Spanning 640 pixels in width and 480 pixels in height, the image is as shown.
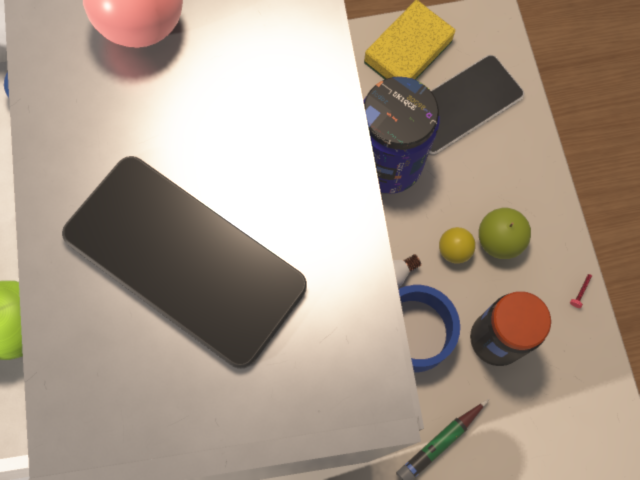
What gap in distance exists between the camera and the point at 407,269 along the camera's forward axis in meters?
0.95

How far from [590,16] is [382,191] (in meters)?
1.22

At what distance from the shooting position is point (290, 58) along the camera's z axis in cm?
58.4

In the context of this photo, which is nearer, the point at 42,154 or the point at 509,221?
the point at 42,154

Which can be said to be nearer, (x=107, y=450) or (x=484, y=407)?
(x=107, y=450)

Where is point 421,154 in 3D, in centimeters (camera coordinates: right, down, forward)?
(11.2, -9.4, 90.3)

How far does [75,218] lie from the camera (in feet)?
1.76

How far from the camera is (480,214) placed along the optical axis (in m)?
1.00

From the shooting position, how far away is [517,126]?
3.400 ft

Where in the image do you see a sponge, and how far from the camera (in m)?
[409,43], 1.034 m

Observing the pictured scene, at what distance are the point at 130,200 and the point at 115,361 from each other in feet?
0.34

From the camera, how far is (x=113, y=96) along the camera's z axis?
1.877 feet

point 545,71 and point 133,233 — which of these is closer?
point 133,233

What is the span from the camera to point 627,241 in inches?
70.73

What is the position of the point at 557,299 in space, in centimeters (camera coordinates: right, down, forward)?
(28.1, 7.0, 97.2)

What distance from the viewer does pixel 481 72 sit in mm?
1048

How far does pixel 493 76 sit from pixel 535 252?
234 mm

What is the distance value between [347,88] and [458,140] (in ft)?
1.56
